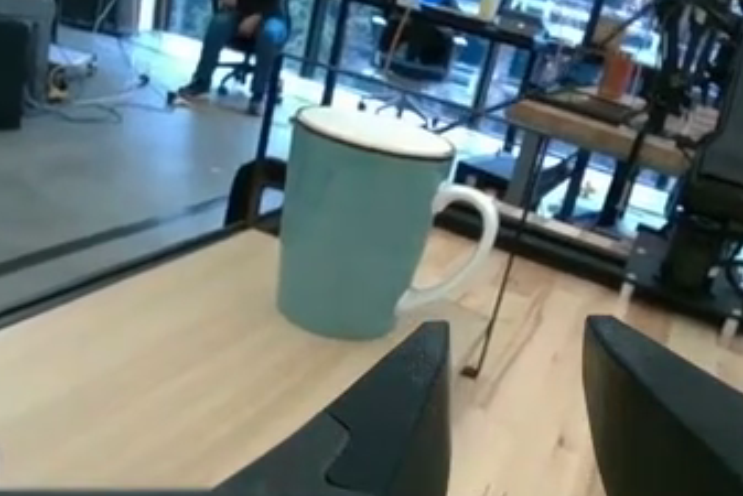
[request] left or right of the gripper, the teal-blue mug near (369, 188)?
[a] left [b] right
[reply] a
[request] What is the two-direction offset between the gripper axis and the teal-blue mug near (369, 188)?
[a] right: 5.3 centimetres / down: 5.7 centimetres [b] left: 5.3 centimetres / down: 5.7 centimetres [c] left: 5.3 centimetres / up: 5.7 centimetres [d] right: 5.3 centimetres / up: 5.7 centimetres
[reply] b
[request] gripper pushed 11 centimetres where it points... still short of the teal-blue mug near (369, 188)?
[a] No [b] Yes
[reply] b
